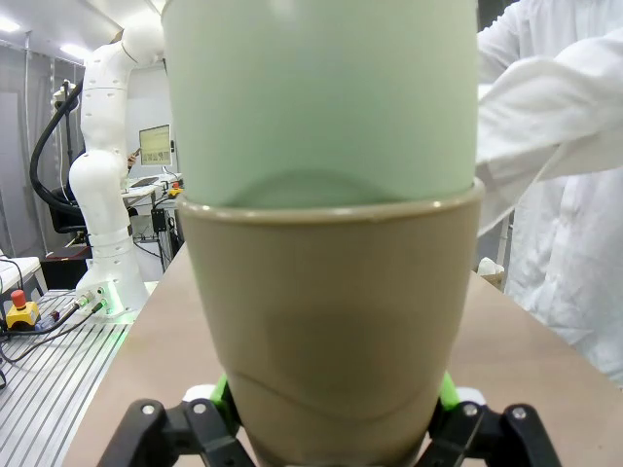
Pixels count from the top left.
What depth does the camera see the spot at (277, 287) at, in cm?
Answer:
6.3
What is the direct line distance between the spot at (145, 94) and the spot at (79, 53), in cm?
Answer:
134.7
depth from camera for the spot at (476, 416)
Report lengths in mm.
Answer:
85
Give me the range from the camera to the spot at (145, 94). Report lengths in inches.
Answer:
157.7
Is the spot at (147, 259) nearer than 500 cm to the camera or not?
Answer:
yes
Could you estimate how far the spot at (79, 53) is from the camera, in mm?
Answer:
3653
